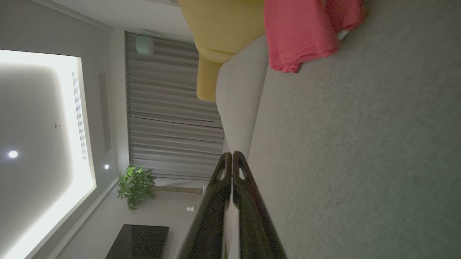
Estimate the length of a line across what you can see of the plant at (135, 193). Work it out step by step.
True span: about 70.7 cm
Edges: (134, 209), (137, 169)
Span in the image = sqrt((137 - 134)^2 + (209 - 169)^2) = 40 px
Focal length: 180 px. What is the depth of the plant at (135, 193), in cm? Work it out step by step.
Distance from the camera = focal length * true span / span in the image = 180 * 70.7 / 40 = 318.1 cm
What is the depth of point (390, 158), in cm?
11.6
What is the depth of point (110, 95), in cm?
335.4
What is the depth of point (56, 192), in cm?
250.3
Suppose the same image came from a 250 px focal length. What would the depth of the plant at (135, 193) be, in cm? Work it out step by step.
Distance from the camera = focal length * true span / span in the image = 250 * 70.7 / 40 = 441.9 cm
